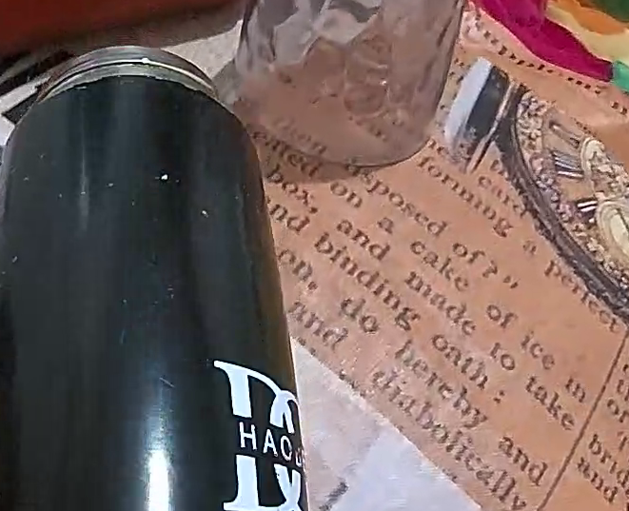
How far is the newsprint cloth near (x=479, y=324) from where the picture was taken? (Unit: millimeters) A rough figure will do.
174
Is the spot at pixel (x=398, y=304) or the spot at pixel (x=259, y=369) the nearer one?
spot at pixel (x=259, y=369)
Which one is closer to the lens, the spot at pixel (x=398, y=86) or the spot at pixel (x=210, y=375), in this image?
spot at pixel (x=210, y=375)
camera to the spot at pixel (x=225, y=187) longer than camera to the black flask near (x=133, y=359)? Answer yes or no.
Yes.
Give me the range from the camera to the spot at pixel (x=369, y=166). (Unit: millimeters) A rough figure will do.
198
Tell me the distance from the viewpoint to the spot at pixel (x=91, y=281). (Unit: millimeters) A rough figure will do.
84
